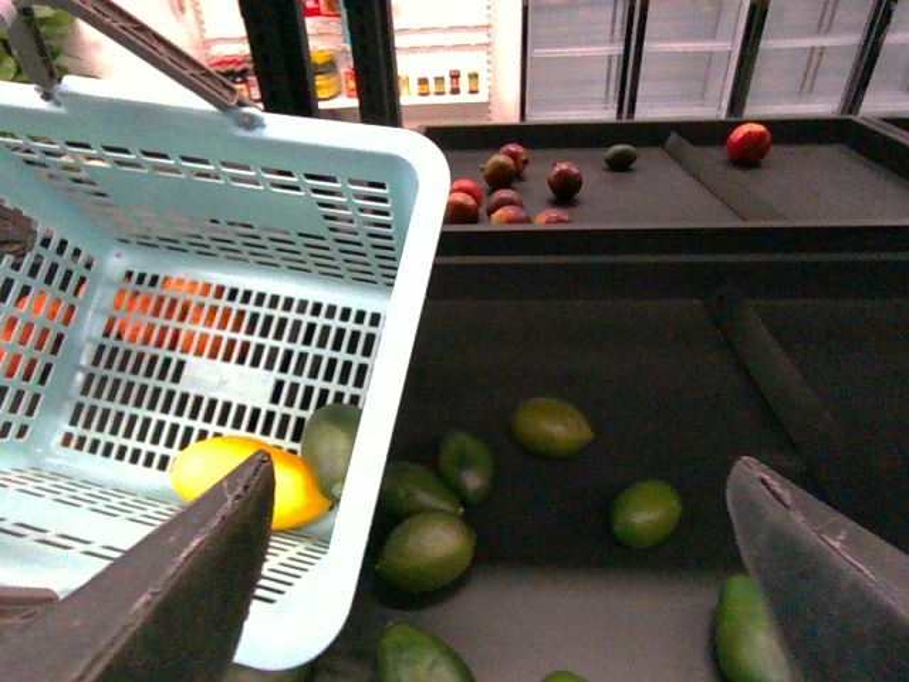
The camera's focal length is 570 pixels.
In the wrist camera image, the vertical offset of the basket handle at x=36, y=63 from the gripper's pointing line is 50 mm up.
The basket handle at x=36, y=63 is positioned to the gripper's left.
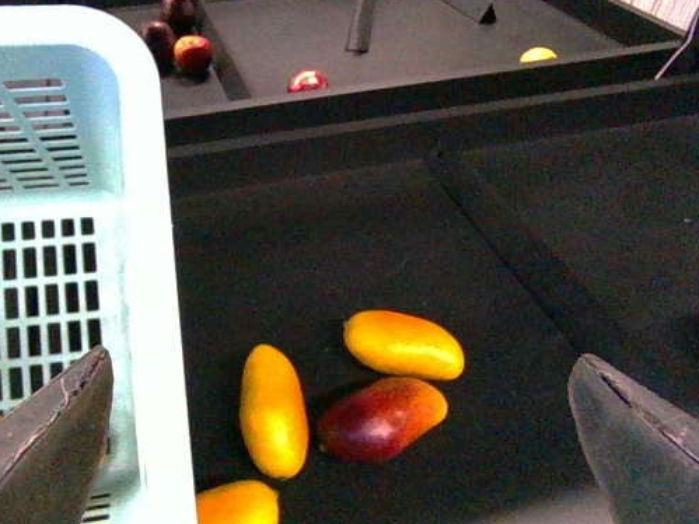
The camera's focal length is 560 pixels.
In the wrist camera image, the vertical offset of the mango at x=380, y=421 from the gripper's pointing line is 308 mm down.
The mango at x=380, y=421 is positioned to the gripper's right.
